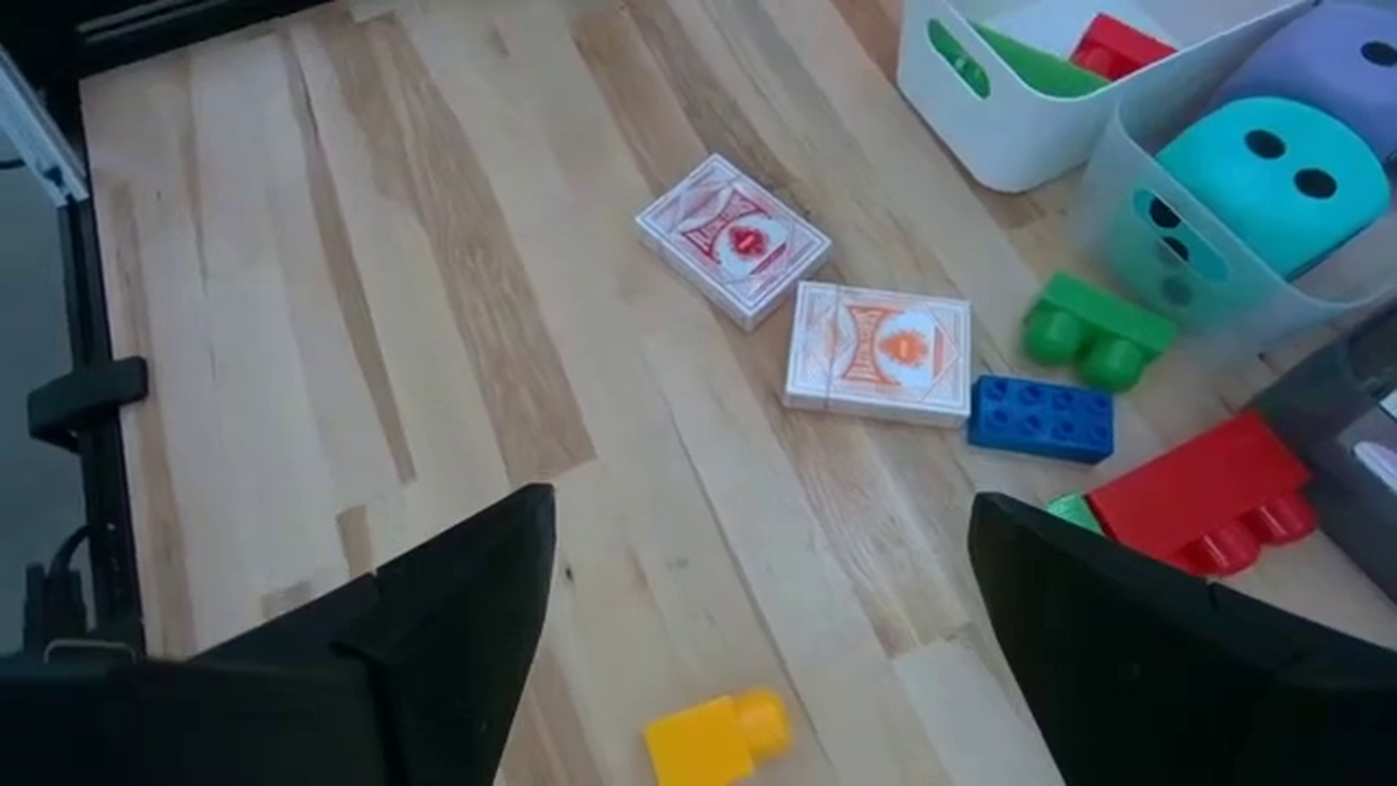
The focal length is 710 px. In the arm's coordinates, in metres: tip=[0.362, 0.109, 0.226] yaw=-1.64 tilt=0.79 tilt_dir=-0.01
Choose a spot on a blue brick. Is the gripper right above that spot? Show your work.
Blue brick: at (1040, 418)
Where the gripper would land: (751, 654)
Error right in the image ~ 0.143 m
Error up in the image ~ 0.107 m
Image right, in the arm's axes = (cos(yaw), sin(yaw)) = (cos(-1.64), sin(-1.64)) = (-0.069, -0.998)
Image up, in the arm's axes = (-sin(yaw), cos(yaw)) = (0.998, -0.069)
Move = error right * image right + error up * image up = 0.143 * (-0.069, -0.998) + 0.107 * (0.998, -0.069) = (0.097, -0.150) m
Goal = tip + move = (0.362, 0.109) + (0.097, -0.150) = (0.459, -0.041) m
Length of the move = sqrt(0.097**2 + (-0.150)**2) = 0.179 m
Lined up (within 0.02 m)? 0.179 >= 0.02, so no
